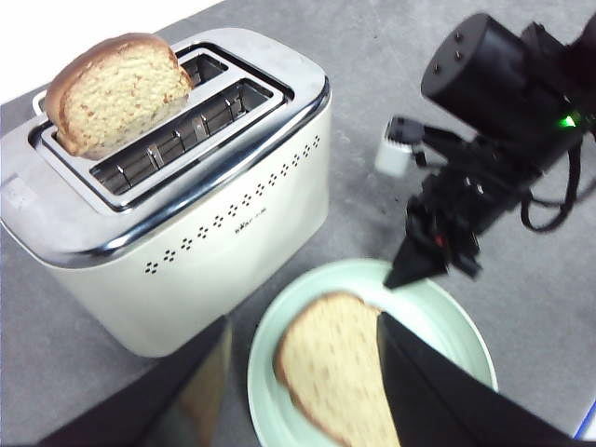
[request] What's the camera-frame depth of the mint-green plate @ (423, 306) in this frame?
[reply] 40.8cm.
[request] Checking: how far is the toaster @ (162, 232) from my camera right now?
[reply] 26.4cm.
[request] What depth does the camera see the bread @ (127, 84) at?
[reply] 30.7cm.
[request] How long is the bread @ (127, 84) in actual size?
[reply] 9.9cm.
